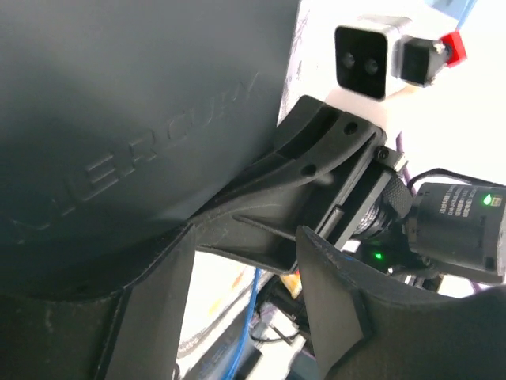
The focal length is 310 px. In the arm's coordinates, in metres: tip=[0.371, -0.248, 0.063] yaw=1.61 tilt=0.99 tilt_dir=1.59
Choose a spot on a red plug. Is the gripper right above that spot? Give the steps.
Red plug: at (452, 39)
Going straight down, the gripper lands at: (219, 216)
Gap right in the picture ~ 0.138 m
Gap up in the picture ~ 0.050 m
Picture right, in the arm's axes = (cos(yaw), sin(yaw)) = (cos(1.61), sin(1.61)) = (-0.039, 0.999)
Picture up, in the arm's axes = (-sin(yaw), cos(yaw)) = (-0.999, -0.039)
Move = gap right * picture right + gap up * picture up = 0.138 * (-0.039, 0.999) + 0.050 * (-0.999, -0.039) = (-0.055, 0.136) m
Target = tip + move = (0.371, -0.248) + (-0.055, 0.136) = (0.316, -0.112) m
Distance to move = sqrt((-0.055)**2 + 0.136**2) = 0.147 m
Lined up (within 0.02 m)? 0.147 >= 0.02, so no
